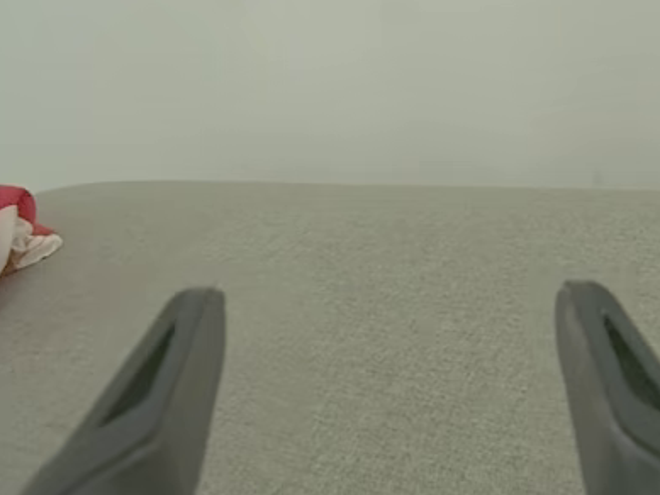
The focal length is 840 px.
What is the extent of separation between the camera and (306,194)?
51.8 centimetres

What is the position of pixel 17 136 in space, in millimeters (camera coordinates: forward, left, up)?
(971, 349, 125)

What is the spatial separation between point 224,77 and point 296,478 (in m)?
0.549

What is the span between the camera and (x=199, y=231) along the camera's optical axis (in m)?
0.494

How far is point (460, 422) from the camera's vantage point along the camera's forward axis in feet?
0.919

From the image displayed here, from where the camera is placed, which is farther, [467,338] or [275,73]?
[275,73]

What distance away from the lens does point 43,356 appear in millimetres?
395

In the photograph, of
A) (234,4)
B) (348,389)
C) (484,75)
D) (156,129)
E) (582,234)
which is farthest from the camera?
(156,129)

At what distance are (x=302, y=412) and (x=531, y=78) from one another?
39.3 cm

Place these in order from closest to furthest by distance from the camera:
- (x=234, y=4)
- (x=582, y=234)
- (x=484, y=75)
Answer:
1. (x=582, y=234)
2. (x=484, y=75)
3. (x=234, y=4)

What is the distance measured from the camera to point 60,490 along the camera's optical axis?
0.081 metres

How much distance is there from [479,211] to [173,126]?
1.528 ft

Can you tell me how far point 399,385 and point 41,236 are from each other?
30.1 cm

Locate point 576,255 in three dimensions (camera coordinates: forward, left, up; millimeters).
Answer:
(370, -111, -4)

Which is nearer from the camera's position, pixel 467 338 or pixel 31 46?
pixel 467 338

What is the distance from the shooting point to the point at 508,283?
1.170ft

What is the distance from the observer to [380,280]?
385 mm

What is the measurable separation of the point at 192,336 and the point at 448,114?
0.587 meters

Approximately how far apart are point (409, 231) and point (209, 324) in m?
0.330

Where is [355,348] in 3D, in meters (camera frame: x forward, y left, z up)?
(0.334, -0.010, -0.040)

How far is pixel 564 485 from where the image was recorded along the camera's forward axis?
0.805ft

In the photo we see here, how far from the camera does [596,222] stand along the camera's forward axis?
40.0cm

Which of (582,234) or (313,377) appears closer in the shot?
(313,377)
